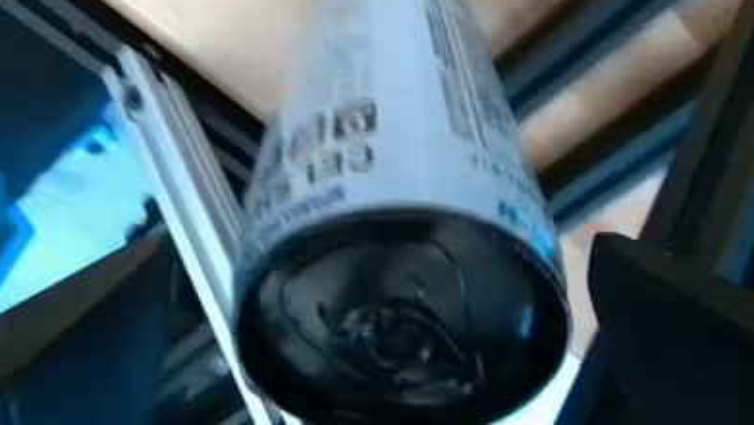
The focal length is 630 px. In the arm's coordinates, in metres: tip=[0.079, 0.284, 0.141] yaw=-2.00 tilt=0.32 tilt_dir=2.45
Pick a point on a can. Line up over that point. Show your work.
Can: at (403, 308)
Where the gripper would land: (395, 261)
Error right in the picture ~ 0.001 m
Error up in the picture ~ -0.003 m
Picture right, in the arm's axes = (cos(yaw), sin(yaw)) = (cos(-2.00), sin(-2.00)) = (-0.416, -0.909)
Picture up, in the arm's axes = (-sin(yaw), cos(yaw)) = (0.909, -0.416)
Move = error right * picture right + error up * picture up = 0.001 * (-0.416, -0.909) + (-0.003) * (0.909, -0.416) = (-0.003, 0.000) m
New position = tip + move = (0.079, 0.284) + (-0.003, 0.000) = (0.076, 0.284) m
Length of the move = sqrt((-0.003)**2 + 0.000**2) = 0.003 m
Lined up to begin with (within 0.02 m)? 0.003 < 0.02, so yes
